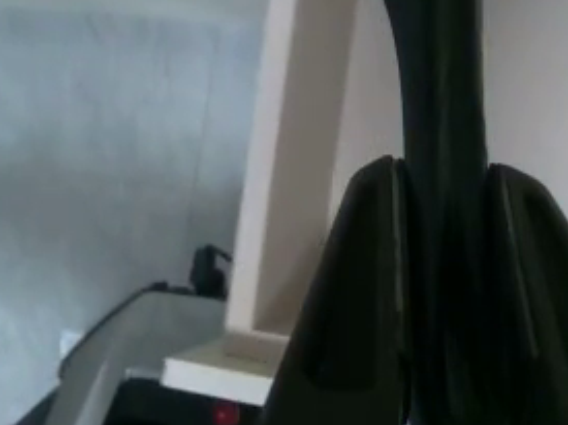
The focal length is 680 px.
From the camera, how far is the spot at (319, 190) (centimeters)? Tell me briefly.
The spot at (319, 190) lies at roughly 53.7 centimeters from the camera.

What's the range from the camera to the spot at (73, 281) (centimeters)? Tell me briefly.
From where the picture was taken, the spot at (73, 281) is about 116.5 centimeters away.

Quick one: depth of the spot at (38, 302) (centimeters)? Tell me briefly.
Measured from the camera, the spot at (38, 302) is 119.1 centimeters away.

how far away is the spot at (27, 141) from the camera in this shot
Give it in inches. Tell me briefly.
In camera coordinates, the spot at (27, 141) has a depth of 47.2 inches.

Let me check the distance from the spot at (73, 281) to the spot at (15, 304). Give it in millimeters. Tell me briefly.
Straight-line distance, the spot at (73, 281) to the spot at (15, 304): 118 millimeters.

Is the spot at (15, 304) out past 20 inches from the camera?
yes

